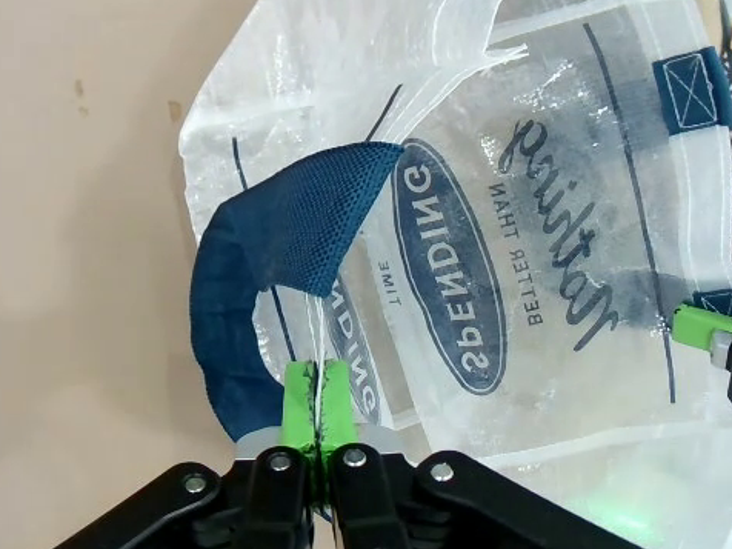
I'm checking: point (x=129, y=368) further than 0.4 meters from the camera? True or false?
False.
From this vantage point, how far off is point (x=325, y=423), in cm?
12.2 centimeters.
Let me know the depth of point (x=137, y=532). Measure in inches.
3.4 inches.
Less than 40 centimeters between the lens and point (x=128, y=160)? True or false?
True.
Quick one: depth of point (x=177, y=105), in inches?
12.3 inches.
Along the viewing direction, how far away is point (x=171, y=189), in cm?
31.2 centimeters.
